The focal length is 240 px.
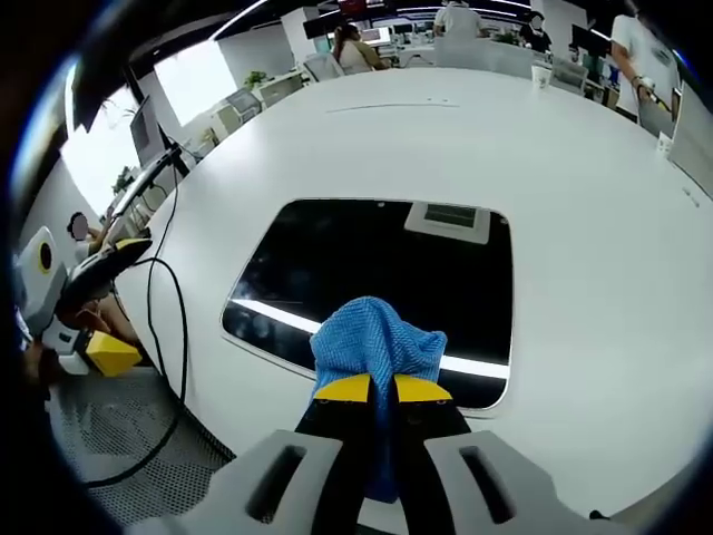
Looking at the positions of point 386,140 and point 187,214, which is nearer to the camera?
point 386,140

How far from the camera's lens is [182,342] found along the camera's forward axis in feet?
0.607

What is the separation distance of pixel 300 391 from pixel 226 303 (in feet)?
0.373

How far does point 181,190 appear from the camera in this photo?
1.578 feet

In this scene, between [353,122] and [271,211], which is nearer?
[271,211]

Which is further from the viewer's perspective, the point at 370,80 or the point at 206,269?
the point at 370,80

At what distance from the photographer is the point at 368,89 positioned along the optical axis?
559 mm

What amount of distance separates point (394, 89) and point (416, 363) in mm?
692

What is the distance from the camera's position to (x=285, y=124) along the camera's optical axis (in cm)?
49.7

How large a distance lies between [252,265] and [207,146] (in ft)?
15.296

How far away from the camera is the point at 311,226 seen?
22.1 cm

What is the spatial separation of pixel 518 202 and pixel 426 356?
18.6 centimetres

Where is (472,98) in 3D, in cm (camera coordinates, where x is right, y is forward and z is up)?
(25.0, 40.2, 40.7)

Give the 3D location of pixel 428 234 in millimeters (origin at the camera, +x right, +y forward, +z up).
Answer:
(50, 185, 29)

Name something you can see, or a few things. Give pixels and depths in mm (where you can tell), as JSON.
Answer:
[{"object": "mirror", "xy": [369, 268]}, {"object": "blue cleaning cloth", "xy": [374, 340], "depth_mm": 108}]

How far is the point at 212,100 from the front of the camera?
2714 mm

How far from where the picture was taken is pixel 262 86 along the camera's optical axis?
252.8cm

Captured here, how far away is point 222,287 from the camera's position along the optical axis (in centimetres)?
21.3
